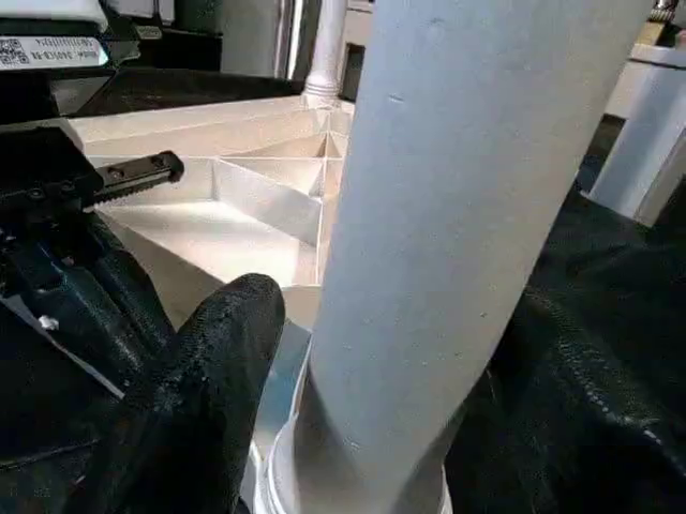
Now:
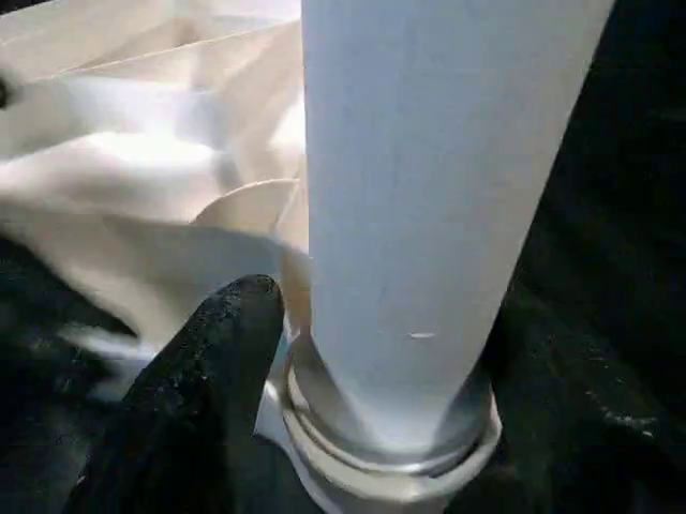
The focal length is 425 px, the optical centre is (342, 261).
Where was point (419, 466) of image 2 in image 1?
out of view
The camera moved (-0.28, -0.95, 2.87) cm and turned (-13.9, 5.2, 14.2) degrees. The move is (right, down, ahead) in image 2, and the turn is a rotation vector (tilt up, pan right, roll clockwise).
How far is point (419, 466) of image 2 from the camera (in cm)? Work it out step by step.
Same point in image 1: out of view, so can't triangulate
Depth ≈ 9.1 cm
